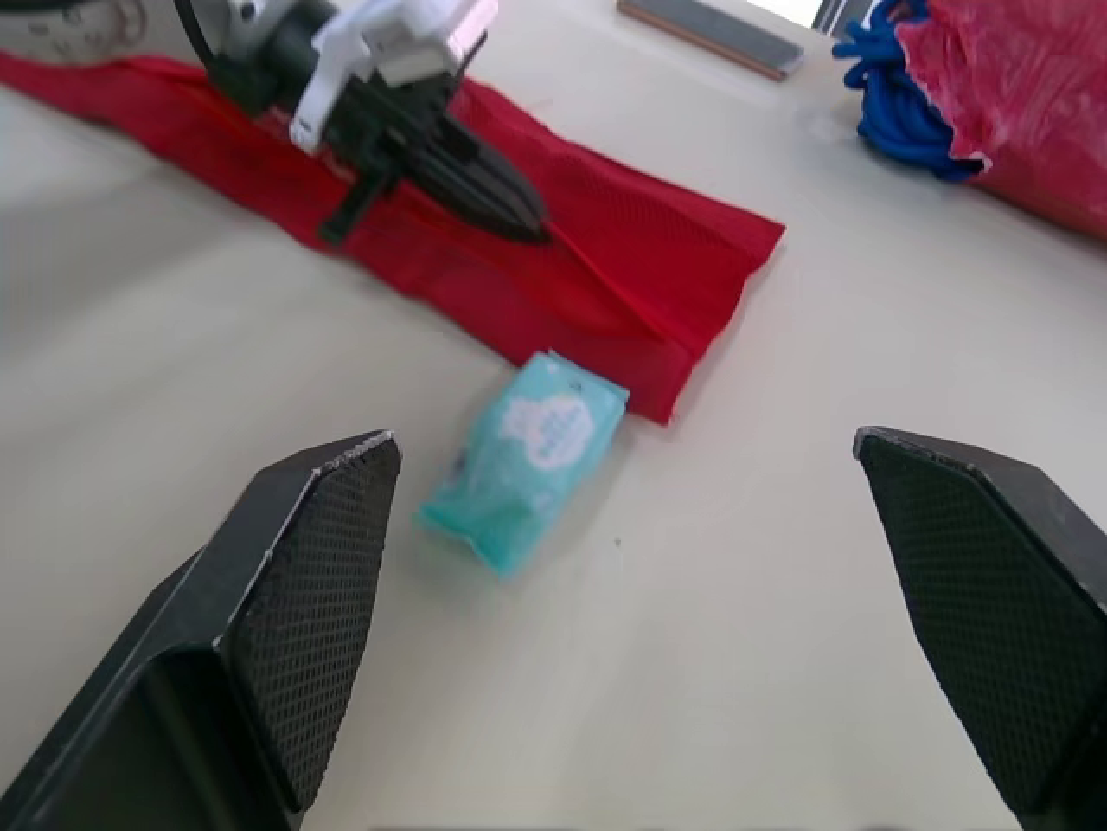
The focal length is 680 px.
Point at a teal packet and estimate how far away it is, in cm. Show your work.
Position in the image: (543, 433)
Edge pixels: (476, 424), (573, 490)
Span in the image = sqrt((573 - 476)**2 + (490 - 424)**2) = 117 px
True span ~ 4.5 cm
Depth = focal length * true span / span in the image = 680 * 4.5 / 117 = 26.2 cm
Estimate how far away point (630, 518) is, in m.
0.259
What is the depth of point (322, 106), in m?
0.268
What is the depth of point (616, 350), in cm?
29.8
